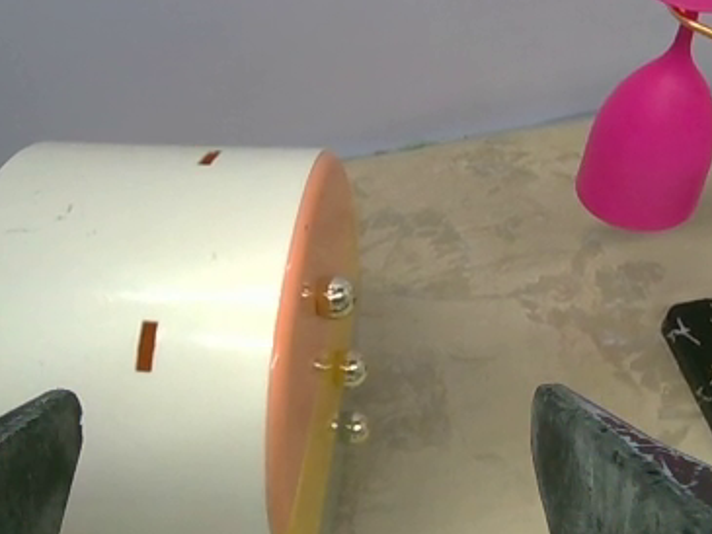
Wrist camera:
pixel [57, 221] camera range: 0.358 m
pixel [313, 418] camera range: 0.381 m
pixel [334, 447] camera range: 0.474 m
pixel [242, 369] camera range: 0.318 m
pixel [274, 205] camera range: 0.354 m
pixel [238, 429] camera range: 0.317 m
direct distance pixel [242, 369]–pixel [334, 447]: 0.175 m
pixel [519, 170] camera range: 0.711 m
